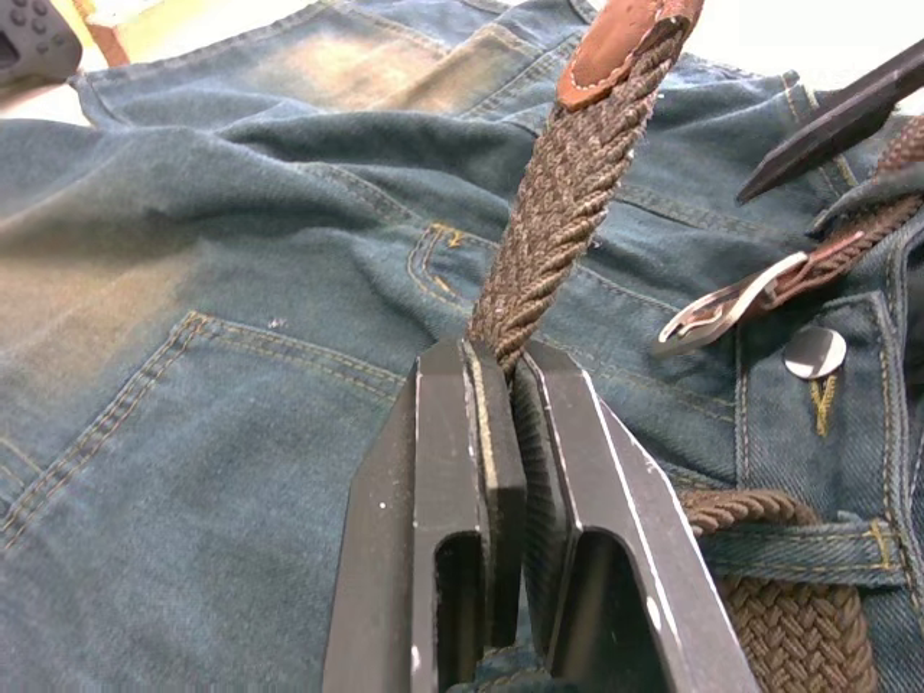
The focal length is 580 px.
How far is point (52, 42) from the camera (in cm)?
43.2
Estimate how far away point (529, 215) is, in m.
0.10
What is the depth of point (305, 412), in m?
0.21
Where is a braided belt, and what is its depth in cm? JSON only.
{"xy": [563, 217], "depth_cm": 9.2}
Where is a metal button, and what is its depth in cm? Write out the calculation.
Pixel: (816, 351)
Edge pixels: (793, 374), (836, 331)
Size in pixels = √((836 - 793)² + (374 - 331)²) = 61 px
Real size ≈ 1.8 cm
Distance = focal length · real size / size in pixels = 580 · 1.8 / 61 = 17.1 cm
